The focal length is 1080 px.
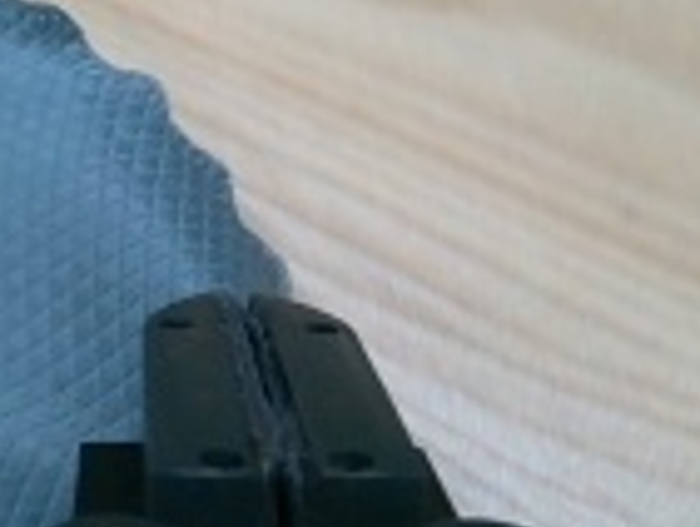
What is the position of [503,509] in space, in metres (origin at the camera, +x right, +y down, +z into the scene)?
(0.018, 0.029, 0.130)

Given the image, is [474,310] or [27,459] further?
[474,310]

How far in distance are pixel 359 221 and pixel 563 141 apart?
0.03 metres

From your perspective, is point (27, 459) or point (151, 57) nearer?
point (27, 459)

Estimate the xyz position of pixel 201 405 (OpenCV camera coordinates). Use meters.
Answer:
(-0.012, 0.011, 0.084)

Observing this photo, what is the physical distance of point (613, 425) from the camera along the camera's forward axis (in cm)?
14.0

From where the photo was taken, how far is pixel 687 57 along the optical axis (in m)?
0.18

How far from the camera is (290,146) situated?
154 mm

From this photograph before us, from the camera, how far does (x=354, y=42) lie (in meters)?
0.17

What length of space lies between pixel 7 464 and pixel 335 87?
8.2 centimetres

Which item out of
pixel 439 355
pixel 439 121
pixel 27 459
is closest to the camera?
pixel 27 459

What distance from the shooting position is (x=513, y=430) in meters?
0.14

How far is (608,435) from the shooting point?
0.14 meters

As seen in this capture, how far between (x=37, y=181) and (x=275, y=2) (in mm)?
56

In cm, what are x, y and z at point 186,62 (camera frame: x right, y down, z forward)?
(-2.4, -2.9, 15.9)

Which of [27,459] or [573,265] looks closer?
[27,459]

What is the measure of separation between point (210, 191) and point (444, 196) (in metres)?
0.04

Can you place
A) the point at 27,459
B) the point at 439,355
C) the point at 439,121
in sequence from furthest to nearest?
the point at 439,121 → the point at 439,355 → the point at 27,459

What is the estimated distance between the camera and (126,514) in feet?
0.26

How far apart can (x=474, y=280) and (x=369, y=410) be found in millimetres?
64

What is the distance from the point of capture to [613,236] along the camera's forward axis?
156mm

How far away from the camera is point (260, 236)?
0.14m

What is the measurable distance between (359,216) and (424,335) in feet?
0.06
